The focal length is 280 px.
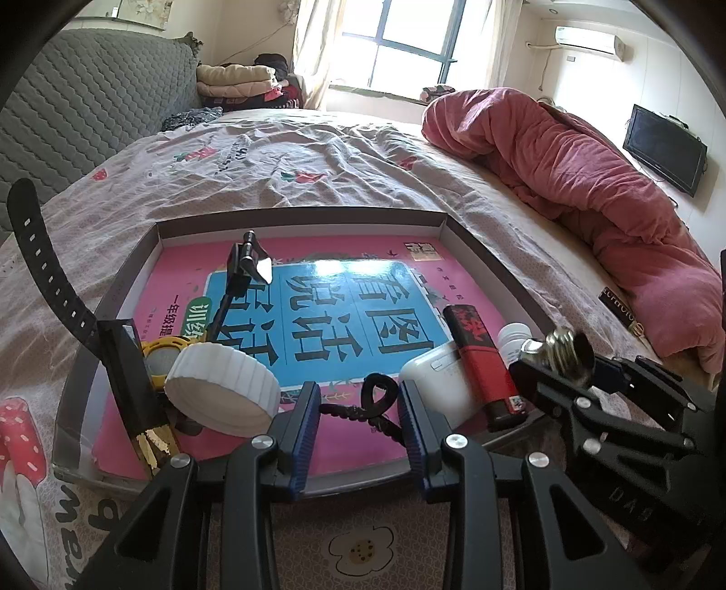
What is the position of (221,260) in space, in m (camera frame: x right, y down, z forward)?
(-0.119, -0.049, 0.212)

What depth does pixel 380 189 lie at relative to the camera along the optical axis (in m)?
0.391

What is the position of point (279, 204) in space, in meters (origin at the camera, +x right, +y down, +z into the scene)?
(-0.093, -0.129, 0.291)

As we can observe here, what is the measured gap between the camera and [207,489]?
6.1 centimetres

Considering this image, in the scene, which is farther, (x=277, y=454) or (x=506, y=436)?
(x=506, y=436)

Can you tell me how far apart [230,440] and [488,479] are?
112 millimetres

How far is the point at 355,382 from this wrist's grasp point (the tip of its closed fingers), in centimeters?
1.8

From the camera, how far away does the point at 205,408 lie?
0.097 m

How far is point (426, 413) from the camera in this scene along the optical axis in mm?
93

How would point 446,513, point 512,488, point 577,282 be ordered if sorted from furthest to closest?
1. point 577,282
2. point 446,513
3. point 512,488

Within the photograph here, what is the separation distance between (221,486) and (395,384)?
0.268ft

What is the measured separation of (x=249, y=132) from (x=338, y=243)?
1.870 ft

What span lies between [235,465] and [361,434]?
2.93 inches

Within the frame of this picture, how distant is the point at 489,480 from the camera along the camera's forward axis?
5.8 centimetres

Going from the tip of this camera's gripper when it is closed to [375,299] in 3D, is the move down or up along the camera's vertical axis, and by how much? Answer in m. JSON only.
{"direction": "up", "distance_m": 0.048}

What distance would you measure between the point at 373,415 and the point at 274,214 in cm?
20.1

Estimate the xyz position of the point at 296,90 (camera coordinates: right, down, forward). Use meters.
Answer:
(-0.527, -1.854, 1.672)

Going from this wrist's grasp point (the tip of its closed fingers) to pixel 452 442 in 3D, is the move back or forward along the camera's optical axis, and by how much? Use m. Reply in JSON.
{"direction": "back", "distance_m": 0.055}

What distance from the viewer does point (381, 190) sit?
15.27 inches

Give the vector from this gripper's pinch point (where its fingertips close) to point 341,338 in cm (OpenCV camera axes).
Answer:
(-1.1, -2.2, 3.9)

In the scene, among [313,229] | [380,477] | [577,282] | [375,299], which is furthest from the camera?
[577,282]

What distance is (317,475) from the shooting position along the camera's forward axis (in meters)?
0.109

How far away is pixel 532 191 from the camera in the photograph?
0.570 m

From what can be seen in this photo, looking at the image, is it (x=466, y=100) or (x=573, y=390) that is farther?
(x=466, y=100)

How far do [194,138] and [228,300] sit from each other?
2.320 feet

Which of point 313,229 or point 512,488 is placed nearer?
point 512,488

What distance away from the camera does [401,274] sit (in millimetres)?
229
